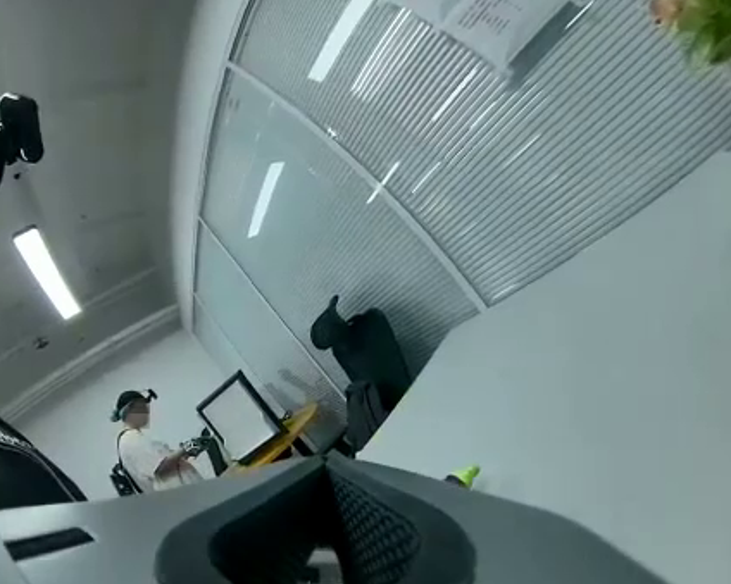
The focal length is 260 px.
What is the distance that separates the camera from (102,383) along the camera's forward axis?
2.385 m

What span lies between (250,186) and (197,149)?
0.627 metres

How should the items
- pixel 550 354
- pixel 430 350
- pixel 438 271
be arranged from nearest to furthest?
pixel 550 354, pixel 438 271, pixel 430 350

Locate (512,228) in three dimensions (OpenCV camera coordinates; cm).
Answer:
(46.3, -20.8, 78.5)

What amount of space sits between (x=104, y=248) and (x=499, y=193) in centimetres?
395.5

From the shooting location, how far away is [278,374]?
85.33 inches

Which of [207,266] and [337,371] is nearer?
[337,371]

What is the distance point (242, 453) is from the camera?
125.2cm

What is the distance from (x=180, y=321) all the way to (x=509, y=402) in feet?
14.149

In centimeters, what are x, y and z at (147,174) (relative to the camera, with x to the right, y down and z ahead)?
(-226.8, -136.3, 218.2)

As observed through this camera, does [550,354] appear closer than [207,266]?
Yes

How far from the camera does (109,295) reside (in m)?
2.266

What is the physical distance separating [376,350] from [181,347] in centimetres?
352.8

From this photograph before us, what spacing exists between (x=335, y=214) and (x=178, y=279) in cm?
266.0

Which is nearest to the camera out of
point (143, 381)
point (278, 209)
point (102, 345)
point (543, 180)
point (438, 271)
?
point (543, 180)

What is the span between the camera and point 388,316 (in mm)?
1205

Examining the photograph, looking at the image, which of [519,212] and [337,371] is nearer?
[519,212]

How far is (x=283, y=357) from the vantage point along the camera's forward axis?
1.973 m

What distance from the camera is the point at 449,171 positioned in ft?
2.726

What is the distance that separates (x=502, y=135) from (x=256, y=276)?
1.585 m

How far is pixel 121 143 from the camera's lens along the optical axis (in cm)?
180.9

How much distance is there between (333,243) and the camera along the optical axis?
122.7cm

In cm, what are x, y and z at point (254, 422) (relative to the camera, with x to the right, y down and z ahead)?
(-64.1, 75.4, 130.0)
